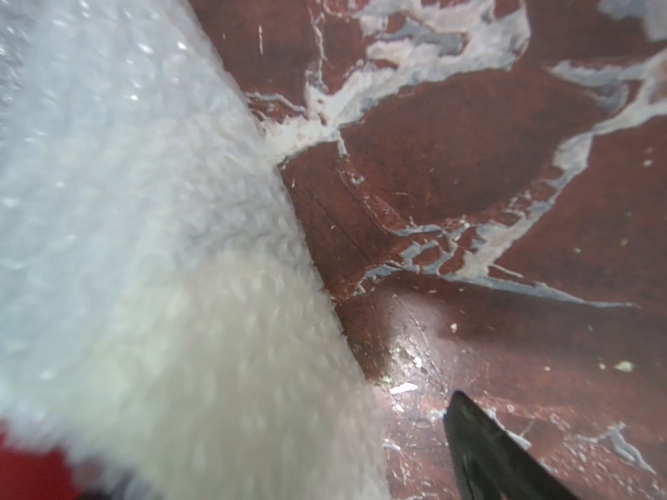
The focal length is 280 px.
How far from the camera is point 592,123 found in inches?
3.47

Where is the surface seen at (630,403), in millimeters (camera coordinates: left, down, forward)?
(-108, 52, 107)

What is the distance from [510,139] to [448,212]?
2.8 cm

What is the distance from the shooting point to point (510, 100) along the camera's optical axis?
0.298 ft

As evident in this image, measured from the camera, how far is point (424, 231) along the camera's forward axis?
108mm

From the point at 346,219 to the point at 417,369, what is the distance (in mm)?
68

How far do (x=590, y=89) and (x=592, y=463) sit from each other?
13.1cm

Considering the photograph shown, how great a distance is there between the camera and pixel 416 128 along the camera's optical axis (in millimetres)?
99

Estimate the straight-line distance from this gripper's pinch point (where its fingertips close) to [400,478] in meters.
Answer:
0.080

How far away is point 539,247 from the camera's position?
10.1 centimetres

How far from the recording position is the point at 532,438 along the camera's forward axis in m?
0.120

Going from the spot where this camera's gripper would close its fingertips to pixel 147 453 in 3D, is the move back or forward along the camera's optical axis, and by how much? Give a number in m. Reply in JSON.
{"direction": "back", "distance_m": 0.027}

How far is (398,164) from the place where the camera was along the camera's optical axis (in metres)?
0.103

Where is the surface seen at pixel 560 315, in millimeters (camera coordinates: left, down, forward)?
(-81, 22, 105)

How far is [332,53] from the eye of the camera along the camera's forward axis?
0.323 feet

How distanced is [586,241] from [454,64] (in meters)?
0.070

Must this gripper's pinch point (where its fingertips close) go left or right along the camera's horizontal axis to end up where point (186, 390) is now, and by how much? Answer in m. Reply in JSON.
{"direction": "left", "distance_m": 0.039}

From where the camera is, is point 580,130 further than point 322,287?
No

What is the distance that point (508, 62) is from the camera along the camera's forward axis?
8.9 centimetres

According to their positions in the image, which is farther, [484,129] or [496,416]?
[496,416]

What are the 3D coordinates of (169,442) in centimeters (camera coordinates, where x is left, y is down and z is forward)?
(4.4, 4.8, 7.4)

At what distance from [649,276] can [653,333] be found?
0.065 feet

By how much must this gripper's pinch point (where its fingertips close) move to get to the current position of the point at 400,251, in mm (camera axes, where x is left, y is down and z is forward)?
(-29, -49, 16)

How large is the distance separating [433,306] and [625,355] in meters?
0.065

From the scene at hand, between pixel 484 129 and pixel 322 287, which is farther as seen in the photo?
pixel 322 287
